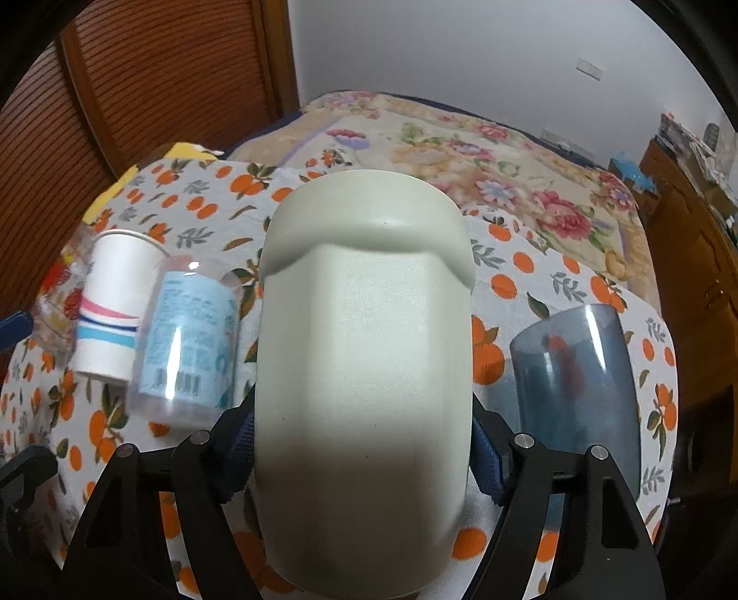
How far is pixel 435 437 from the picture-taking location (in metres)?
0.065

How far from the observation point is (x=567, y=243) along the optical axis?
571 millimetres

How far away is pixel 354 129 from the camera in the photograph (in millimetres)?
777

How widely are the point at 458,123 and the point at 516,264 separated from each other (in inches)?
38.50

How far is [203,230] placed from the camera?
20.8cm

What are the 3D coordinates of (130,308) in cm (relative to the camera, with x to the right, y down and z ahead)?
(-13.1, 0.1, 12.1)

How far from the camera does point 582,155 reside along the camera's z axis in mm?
1284

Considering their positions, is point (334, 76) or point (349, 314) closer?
point (349, 314)

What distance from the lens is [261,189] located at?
0.756ft

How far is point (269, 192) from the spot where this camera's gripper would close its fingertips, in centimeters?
18.7

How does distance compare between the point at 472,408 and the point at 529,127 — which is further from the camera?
the point at 529,127

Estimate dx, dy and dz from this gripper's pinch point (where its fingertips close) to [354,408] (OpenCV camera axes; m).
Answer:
(-0.003, -0.012, -0.064)

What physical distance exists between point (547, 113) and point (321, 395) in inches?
81.64

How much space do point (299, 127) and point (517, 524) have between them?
1.004 meters

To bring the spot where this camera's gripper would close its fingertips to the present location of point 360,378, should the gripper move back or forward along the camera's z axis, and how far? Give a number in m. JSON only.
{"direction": "back", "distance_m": 0.062}

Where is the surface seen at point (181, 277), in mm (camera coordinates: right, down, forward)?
(-87, -14, 117)

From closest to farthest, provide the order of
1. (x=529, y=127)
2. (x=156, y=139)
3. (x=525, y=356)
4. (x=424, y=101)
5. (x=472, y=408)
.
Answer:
(x=472, y=408) → (x=525, y=356) → (x=156, y=139) → (x=424, y=101) → (x=529, y=127)

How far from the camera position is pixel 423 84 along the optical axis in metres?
1.422

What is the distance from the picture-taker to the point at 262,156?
65.6 centimetres

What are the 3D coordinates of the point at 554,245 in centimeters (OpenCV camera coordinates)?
(47.3, -14.8, 56.7)

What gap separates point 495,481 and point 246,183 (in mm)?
282

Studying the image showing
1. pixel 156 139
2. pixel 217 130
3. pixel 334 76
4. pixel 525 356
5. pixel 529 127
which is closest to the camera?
pixel 525 356

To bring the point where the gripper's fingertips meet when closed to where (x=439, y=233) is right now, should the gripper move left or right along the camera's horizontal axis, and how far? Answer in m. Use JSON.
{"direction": "right", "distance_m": 0.023}

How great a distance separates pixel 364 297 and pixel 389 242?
1.7 cm

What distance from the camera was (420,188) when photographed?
0.087 m

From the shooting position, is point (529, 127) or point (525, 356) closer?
point (525, 356)

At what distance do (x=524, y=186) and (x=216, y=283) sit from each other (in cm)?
84.9
